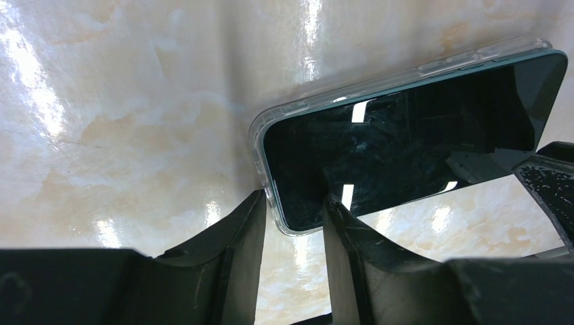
The phone case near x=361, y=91 right of the gripper? Yes or no?
yes

